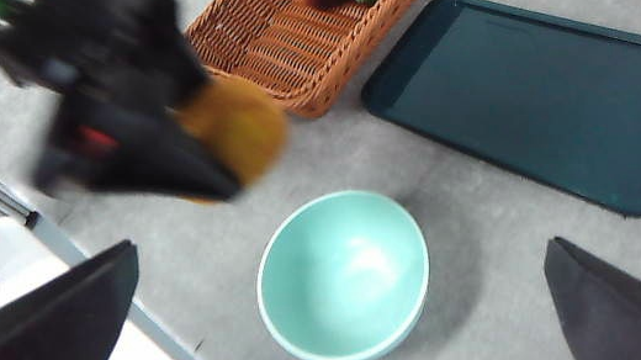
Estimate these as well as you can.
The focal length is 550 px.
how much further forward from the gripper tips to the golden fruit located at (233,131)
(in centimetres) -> 16.1 cm.
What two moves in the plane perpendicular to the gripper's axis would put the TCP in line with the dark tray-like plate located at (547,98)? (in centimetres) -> 17.1 cm to the right, 7.6 cm down.
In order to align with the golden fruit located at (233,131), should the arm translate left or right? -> Left.
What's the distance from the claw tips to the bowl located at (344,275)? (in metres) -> 0.312 m.
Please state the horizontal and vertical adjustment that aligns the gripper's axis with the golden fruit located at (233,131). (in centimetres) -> 5.6 cm to the left, 3.5 cm down.
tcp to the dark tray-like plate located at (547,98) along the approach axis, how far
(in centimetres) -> 33.5 cm.
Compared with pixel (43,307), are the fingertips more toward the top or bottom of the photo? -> Top.
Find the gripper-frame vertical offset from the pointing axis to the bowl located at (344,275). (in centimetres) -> 18.9 cm down.
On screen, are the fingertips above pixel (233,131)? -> No.
